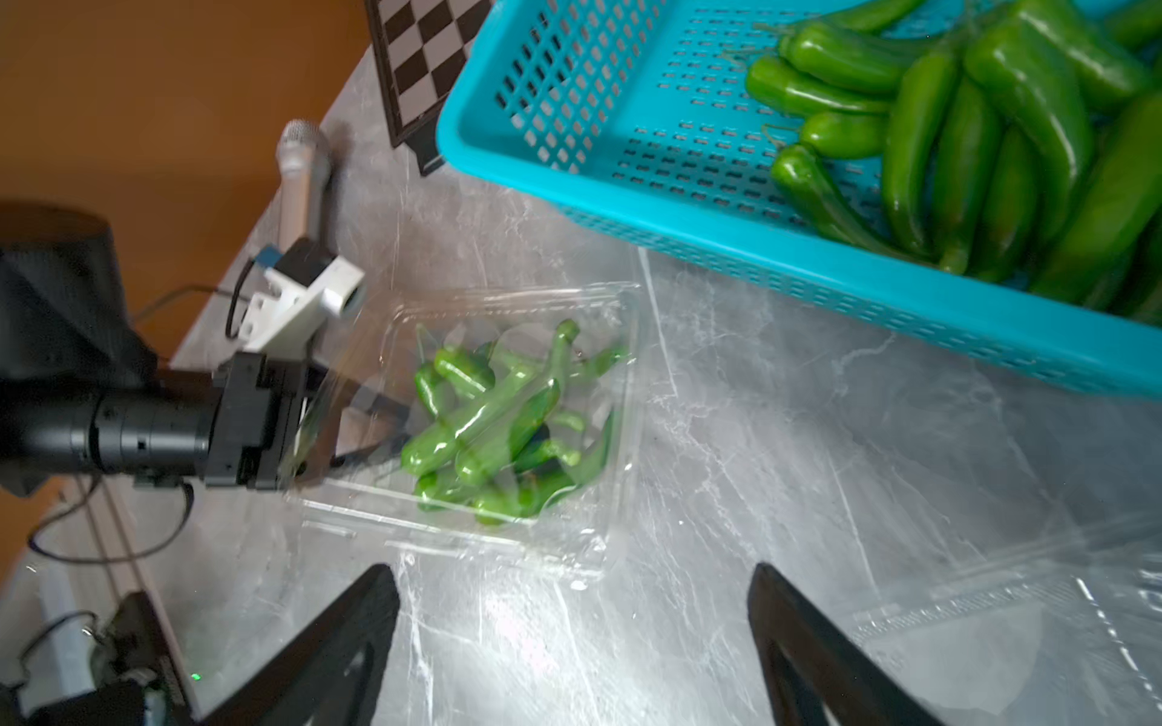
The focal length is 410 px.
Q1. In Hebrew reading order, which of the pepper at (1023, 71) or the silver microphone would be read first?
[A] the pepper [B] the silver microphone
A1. [A] the pepper

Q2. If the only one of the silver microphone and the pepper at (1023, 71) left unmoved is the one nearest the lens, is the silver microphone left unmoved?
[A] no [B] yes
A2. [A] no

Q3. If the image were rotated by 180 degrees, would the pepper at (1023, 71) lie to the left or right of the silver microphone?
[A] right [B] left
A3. [B] left

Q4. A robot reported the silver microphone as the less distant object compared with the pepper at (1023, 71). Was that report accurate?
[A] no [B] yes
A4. [A] no

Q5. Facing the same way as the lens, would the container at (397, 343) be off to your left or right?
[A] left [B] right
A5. [A] left

